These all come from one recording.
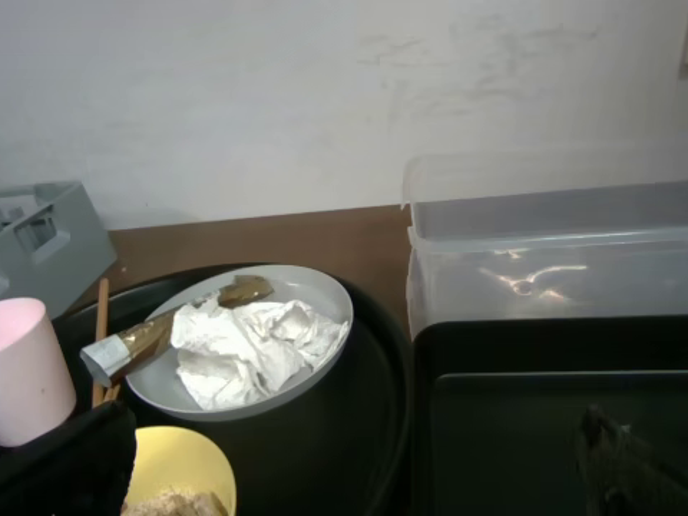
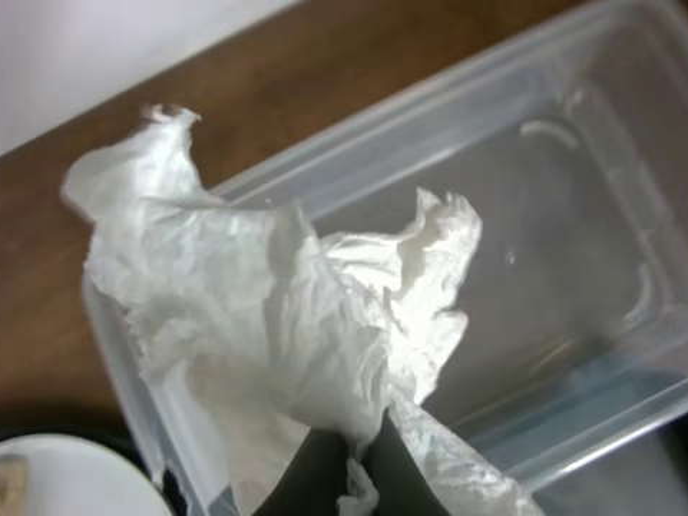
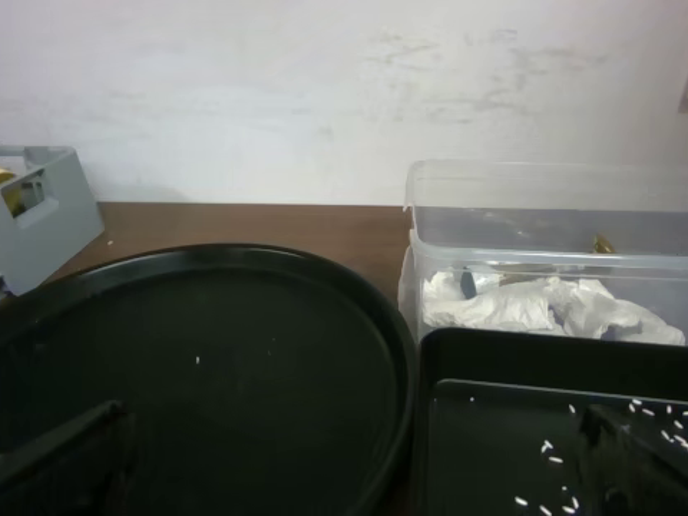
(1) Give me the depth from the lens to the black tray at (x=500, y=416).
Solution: 301 mm
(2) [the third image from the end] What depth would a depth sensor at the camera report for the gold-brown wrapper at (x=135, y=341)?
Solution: 343 mm
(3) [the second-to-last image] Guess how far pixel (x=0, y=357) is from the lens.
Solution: 329 mm
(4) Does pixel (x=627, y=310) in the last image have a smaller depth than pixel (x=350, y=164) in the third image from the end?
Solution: yep
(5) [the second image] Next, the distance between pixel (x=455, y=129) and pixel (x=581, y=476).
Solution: 238 mm
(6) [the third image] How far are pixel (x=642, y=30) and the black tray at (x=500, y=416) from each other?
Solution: 454 mm
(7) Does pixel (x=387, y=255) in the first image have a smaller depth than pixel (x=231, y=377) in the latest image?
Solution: nope
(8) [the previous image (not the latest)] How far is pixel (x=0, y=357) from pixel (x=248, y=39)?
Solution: 288 mm
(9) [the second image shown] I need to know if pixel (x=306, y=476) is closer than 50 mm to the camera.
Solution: nope
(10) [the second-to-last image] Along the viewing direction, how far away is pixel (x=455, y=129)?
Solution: 302 mm
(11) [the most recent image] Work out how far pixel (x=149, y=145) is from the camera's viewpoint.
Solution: 613 mm
